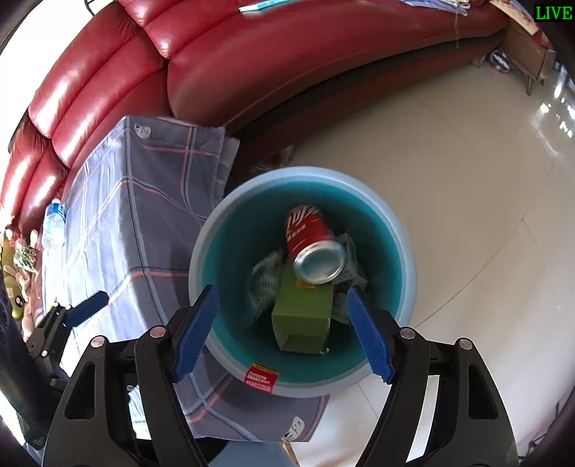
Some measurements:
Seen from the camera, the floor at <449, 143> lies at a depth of 55.3 centimeters.
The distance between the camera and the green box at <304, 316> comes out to 20.5 centimeters.
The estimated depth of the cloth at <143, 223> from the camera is 24.0 centimeters.
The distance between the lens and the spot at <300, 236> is 22.7 centimeters.
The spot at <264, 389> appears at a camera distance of 17.1 centimeters.
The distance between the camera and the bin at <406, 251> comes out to 17.1 centimeters.
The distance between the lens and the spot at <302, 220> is 24.1 centimeters.
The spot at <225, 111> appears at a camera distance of 39.2 centimeters.
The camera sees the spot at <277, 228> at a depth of 30.4 centimeters.
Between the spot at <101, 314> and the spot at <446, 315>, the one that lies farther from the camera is the spot at <446, 315>.
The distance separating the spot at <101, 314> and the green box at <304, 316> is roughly 26.4 centimeters.
